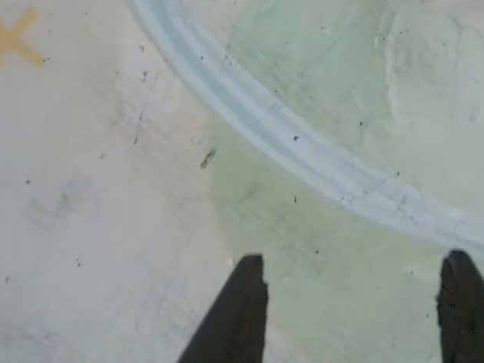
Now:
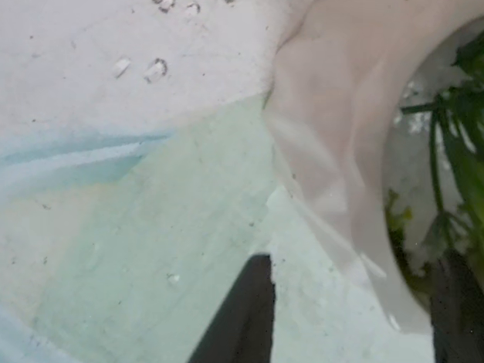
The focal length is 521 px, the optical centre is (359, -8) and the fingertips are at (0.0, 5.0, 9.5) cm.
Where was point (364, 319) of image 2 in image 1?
[471, 88]
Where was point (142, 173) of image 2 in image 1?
out of view
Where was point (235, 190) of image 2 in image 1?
out of view
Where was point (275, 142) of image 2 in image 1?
out of view
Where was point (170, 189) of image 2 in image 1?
out of view
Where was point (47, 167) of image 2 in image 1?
out of view
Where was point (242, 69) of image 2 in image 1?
out of view
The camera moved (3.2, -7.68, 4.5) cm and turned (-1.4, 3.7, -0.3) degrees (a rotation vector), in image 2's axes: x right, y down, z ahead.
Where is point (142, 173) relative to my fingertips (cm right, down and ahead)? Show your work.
Same point in image 1: out of view, so can't triangulate
Depth by eye ≈ 16.5 cm
Right of the camera ≈ -6.9 cm
Down from the camera ≈ 5.4 cm
Offset = (right, down, depth) − fingertips = (-6.9, 5.4, 16.5) − (0.0, 5.0, 9.5) = (-6.9, 0.4, 7.0) cm
Would closing now pinch that exact spot? no
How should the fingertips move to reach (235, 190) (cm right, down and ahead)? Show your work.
Same point in image 1: out of view, so can't triangulate
Depth by eye ≈ 17.4 cm
Right of the camera ≈ -4.2 cm
Down from the camera ≈ 6.2 cm
Offset = (right, down, depth) − fingertips = (-4.2, 6.2, 17.4) − (0.0, 5.0, 9.5) = (-4.2, 1.2, 7.9) cm
Would closing now pinch that exact spot? no
